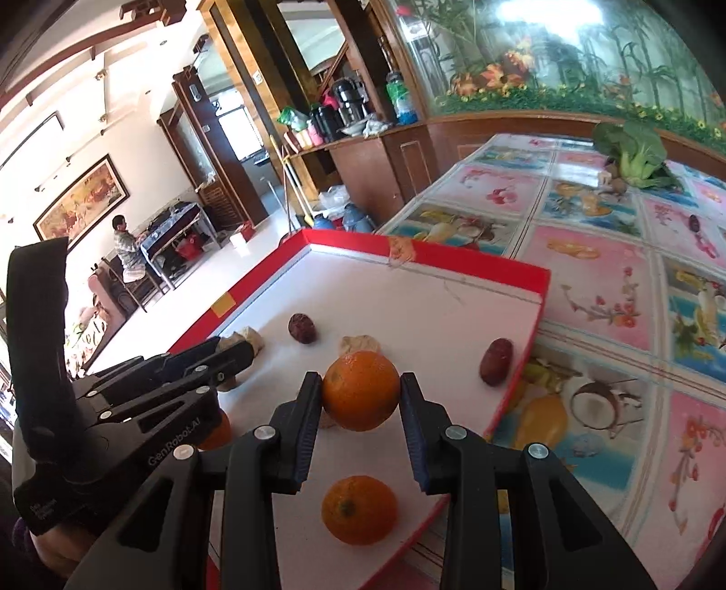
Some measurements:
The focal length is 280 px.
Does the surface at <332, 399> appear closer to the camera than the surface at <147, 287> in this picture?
yes

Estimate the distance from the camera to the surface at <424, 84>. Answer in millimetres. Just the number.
1004

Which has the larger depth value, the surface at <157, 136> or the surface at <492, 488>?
surface at <157, 136>

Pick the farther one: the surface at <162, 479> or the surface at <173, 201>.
surface at <173, 201>

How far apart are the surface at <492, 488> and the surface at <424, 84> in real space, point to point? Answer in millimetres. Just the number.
1490

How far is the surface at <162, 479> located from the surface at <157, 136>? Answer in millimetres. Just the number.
5173

